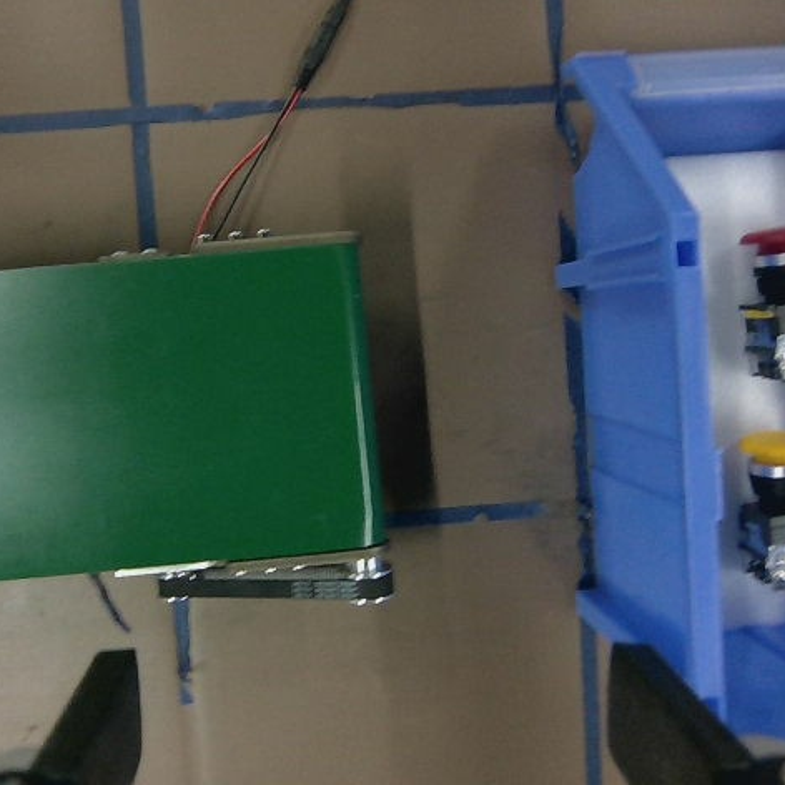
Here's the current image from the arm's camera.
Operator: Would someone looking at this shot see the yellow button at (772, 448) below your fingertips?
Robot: no
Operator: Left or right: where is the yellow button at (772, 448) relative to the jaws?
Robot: right
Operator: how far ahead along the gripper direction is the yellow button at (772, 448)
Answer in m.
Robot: 0.237
